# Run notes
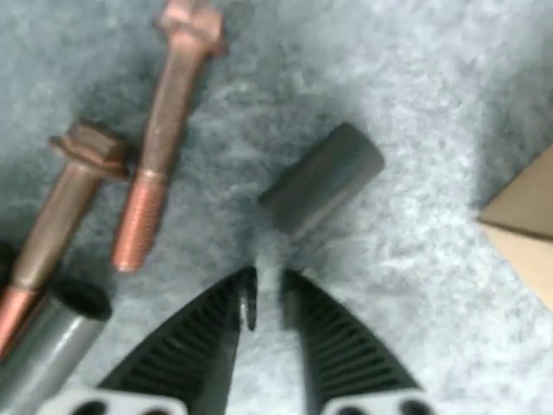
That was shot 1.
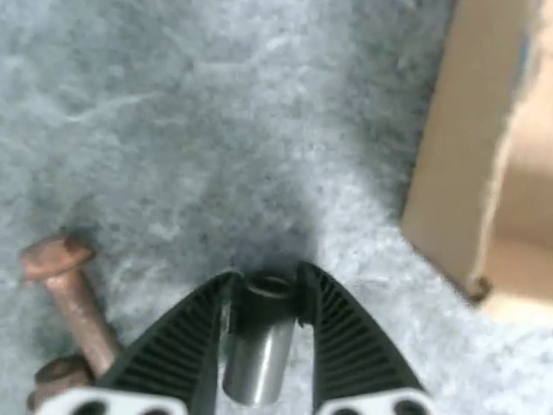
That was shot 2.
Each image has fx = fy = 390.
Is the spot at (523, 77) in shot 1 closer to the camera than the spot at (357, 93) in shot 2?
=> nope
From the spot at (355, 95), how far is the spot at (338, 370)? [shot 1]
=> around 0.072 meters
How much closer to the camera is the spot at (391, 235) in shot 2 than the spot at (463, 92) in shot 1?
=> 0.020 meters
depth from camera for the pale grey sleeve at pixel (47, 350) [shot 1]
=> around 0.100 meters
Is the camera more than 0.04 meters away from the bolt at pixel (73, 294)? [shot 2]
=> yep
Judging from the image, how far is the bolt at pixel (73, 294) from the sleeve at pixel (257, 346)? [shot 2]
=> around 0.046 meters
